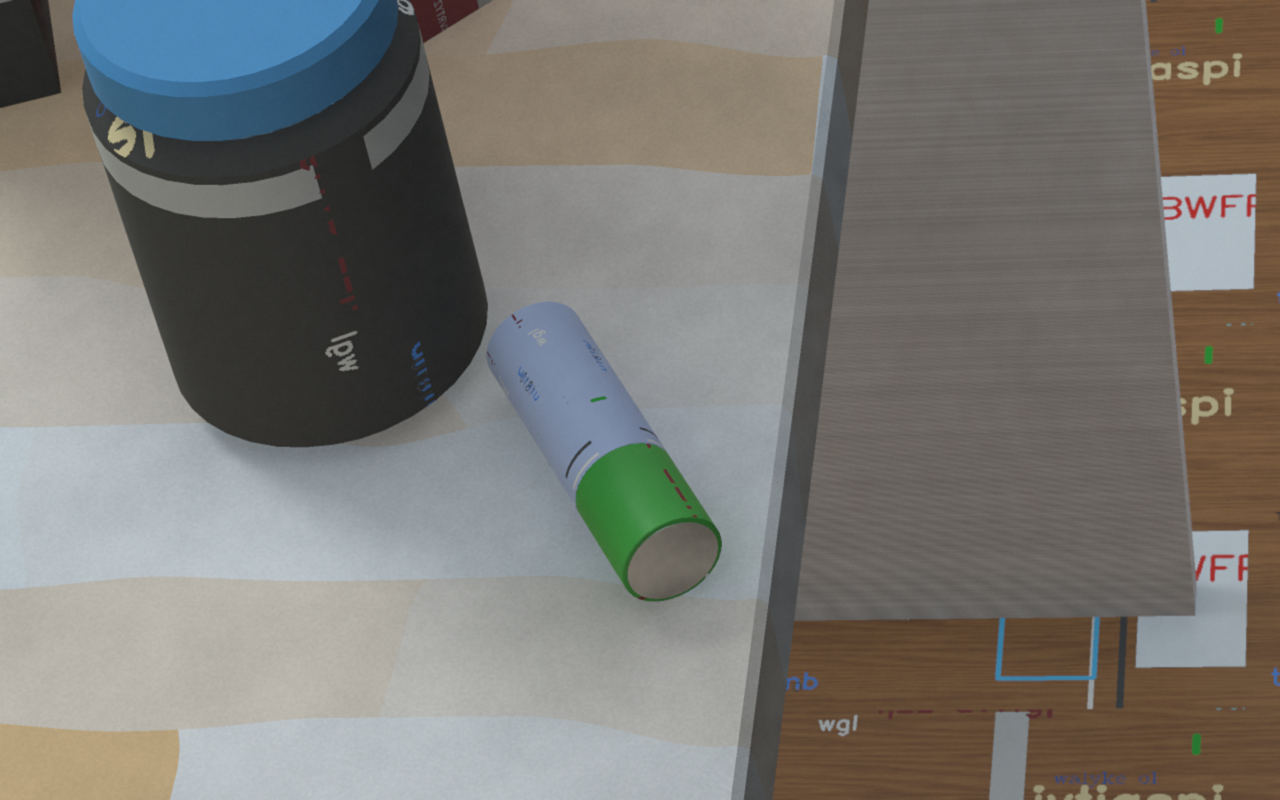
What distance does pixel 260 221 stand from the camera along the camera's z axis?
2.576 feet

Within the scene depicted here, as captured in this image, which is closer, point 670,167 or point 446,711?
point 446,711

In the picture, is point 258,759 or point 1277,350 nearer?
point 258,759

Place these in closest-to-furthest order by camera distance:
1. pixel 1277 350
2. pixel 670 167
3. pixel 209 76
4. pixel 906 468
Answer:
pixel 209 76 < pixel 670 167 < pixel 906 468 < pixel 1277 350

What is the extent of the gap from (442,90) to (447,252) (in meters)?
0.10

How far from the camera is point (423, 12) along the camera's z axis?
916mm

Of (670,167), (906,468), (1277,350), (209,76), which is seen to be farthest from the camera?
(1277,350)

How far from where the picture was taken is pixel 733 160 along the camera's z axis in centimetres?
87.9

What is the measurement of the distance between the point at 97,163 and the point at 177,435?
0.299ft

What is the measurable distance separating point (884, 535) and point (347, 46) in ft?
3.94

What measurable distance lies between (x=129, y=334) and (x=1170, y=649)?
1.15m

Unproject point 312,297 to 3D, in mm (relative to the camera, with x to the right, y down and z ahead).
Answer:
(-64, -20, 801)

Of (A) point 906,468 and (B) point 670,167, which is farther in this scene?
(A) point 906,468

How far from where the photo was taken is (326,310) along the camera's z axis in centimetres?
80.4

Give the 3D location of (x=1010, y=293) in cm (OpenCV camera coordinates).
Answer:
(16.5, -4.7, 182.7)

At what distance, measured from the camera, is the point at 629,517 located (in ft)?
2.57

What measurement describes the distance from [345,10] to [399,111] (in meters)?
0.03

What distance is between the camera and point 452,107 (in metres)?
0.91

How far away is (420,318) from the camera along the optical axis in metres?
0.82

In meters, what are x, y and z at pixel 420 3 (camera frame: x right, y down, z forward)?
(-0.049, -0.088, 0.914)

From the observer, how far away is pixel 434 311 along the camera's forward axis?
0.82 metres

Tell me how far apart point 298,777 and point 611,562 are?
0.238 ft

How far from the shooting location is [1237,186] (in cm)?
217.0
